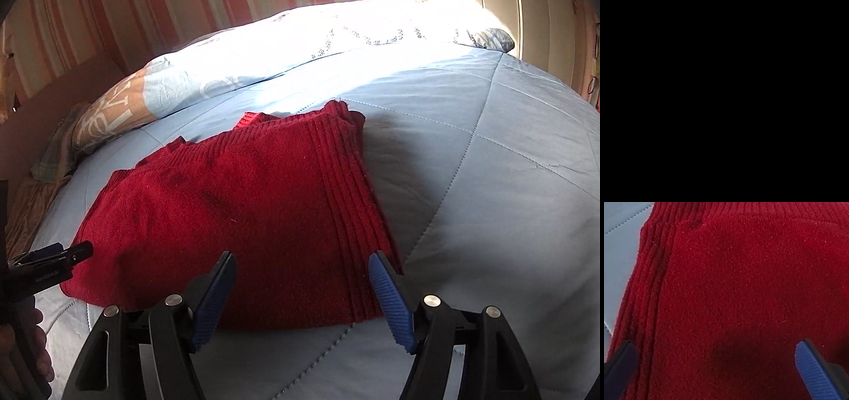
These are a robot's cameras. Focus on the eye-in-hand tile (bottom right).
Q: Which lies at a shorter distance from the camera: pixel (x=678, y=373) or the red sweater seen at (x=806, y=301)? Reply in plain English.
A: Pixel (x=678, y=373) is closer to the camera.
Q: Of pixel (x=735, y=246) and pixel (x=677, y=361), which sits deeper in the scene? Reply in plain English.
A: Pixel (x=735, y=246).
Q: Which is nearer to us in this shot, pixel (x=640, y=386) or pixel (x=818, y=301)? Reply in plain English.
A: Pixel (x=640, y=386) is nearer.
Q: what is distance of pixel (x=719, y=342) to the camera
Reply in plain English.
A: The camera is 147 millimetres from pixel (x=719, y=342).
Q: I'd like the distance from the camera to pixel (x=719, y=340). Reply in plain English.
A: 148 millimetres or so.
